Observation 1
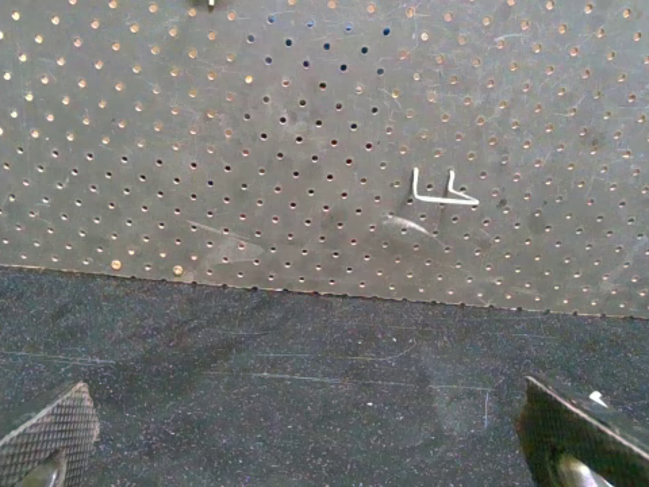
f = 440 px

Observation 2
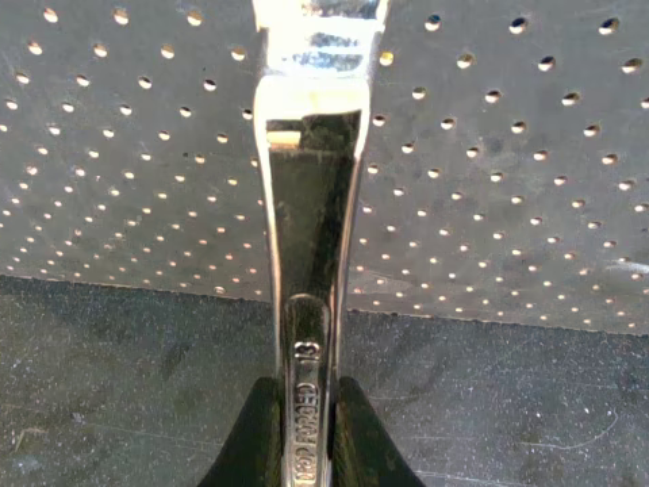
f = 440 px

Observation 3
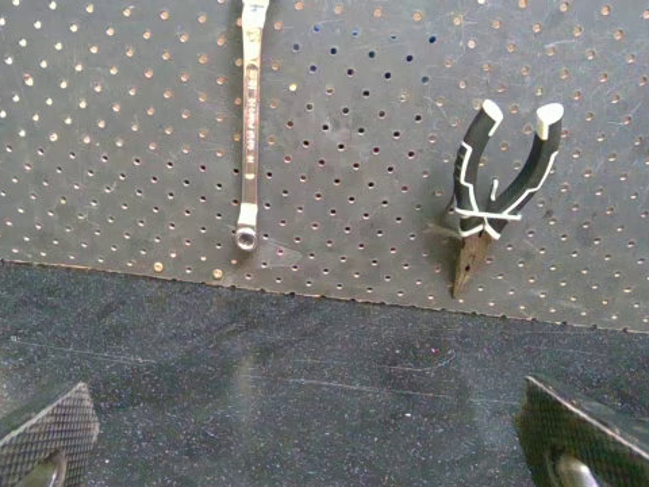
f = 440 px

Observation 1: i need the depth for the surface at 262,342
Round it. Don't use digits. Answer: Thirteen inches
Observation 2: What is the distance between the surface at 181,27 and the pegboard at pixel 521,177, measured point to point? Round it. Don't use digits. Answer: Six inches
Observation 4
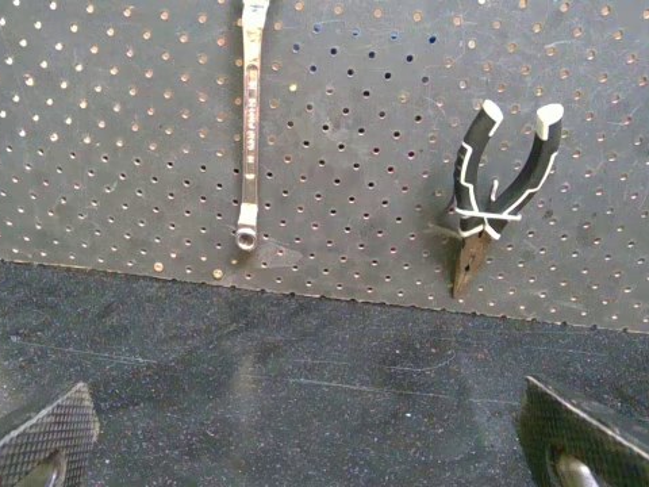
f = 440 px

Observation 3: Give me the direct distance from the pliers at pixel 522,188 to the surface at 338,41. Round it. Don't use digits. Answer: Six inches
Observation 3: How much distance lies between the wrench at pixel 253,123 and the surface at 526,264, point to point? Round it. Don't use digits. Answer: Ten inches
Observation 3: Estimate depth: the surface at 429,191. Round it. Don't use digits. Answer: Thirteen inches
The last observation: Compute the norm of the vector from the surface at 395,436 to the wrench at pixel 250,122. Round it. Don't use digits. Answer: Nine inches
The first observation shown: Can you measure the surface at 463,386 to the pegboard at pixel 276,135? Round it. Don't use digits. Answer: Nine inches
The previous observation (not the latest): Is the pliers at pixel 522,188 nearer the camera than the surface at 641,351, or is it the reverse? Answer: The pliers at pixel 522,188
